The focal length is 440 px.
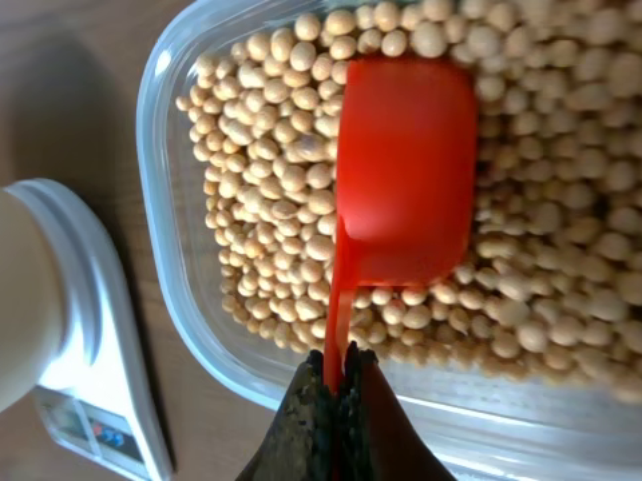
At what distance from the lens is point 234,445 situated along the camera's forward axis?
0.26m

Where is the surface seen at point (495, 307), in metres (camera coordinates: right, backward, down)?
(0.042, -0.104, 0.016)

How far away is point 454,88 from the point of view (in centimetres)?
9.6

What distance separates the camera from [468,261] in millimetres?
106

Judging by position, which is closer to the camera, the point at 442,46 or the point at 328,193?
the point at 442,46

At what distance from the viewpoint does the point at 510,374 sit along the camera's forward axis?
10.4 centimetres

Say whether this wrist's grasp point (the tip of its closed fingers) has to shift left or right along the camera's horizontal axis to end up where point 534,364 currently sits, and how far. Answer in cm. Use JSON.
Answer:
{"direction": "right", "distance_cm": 5.0}

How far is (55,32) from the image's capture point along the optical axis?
278 mm

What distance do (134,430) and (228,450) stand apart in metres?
0.07

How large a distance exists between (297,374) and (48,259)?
224mm

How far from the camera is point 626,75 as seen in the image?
0.271ft

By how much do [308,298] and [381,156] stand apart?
53mm

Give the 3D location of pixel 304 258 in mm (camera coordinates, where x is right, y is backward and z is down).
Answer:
(-5, -130, 5)

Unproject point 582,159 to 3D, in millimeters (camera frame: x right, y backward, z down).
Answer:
(55, -90, -17)

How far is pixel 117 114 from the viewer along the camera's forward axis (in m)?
0.26

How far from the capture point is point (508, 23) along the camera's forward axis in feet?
0.30

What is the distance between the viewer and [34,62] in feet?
0.98

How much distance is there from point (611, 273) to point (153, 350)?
0.27 m

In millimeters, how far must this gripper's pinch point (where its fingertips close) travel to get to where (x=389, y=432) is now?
34

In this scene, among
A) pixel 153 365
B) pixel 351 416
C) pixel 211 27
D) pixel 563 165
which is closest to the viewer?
pixel 351 416

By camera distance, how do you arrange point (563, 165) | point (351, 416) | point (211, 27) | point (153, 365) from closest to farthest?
point (351, 416), point (563, 165), point (211, 27), point (153, 365)

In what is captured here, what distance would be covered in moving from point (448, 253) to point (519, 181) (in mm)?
23

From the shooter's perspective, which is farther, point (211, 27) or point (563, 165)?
point (211, 27)

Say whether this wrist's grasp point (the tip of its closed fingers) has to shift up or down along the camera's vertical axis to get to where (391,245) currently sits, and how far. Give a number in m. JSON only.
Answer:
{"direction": "up", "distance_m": 0.033}

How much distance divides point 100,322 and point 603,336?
0.27m

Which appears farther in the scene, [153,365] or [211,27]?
[153,365]

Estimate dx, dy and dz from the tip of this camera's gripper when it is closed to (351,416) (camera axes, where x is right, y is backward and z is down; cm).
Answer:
(0.4, 2.4, -0.6)
